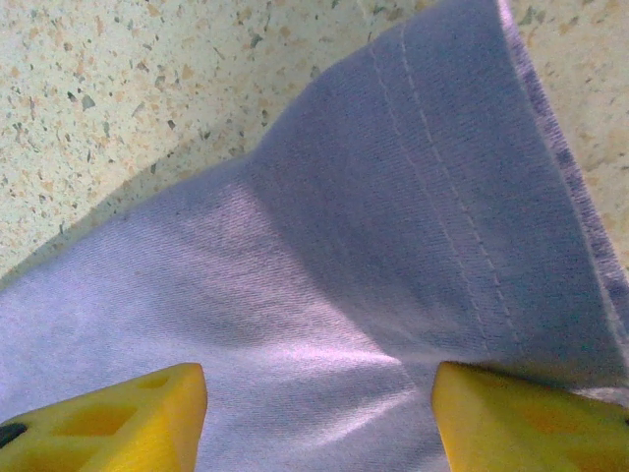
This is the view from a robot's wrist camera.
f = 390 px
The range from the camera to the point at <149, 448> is 6.5 centimeters.
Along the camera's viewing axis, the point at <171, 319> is 11.8 centimeters out.
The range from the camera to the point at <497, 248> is 7.2 centimeters.
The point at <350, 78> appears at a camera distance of 7.7 centimeters.
